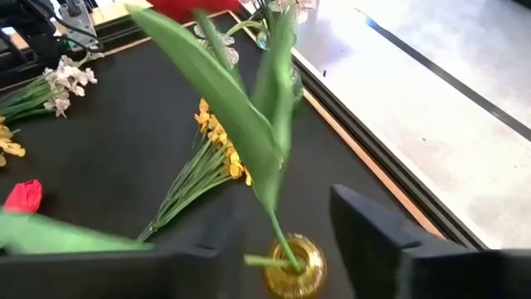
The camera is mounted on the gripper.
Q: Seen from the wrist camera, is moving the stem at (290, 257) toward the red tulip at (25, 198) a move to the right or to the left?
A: left
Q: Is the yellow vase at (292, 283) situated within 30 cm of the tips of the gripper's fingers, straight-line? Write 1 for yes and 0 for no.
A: 1
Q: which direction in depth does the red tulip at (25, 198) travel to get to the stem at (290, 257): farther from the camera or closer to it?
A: closer
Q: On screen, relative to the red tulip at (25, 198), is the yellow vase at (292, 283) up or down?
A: down
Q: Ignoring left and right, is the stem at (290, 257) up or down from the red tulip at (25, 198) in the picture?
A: down
